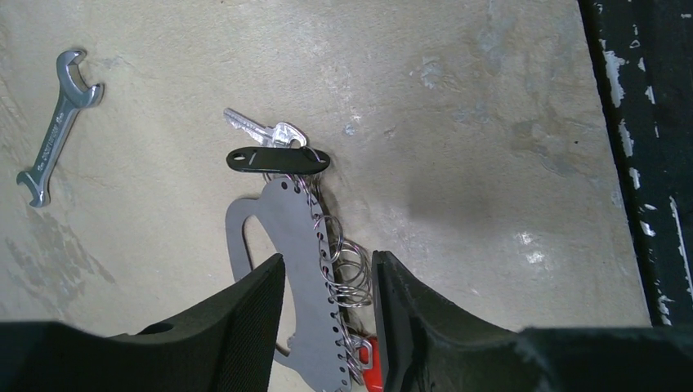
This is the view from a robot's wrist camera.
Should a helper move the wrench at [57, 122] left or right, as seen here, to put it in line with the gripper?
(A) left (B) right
(B) right

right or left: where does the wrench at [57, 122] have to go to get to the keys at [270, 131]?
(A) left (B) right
(B) right

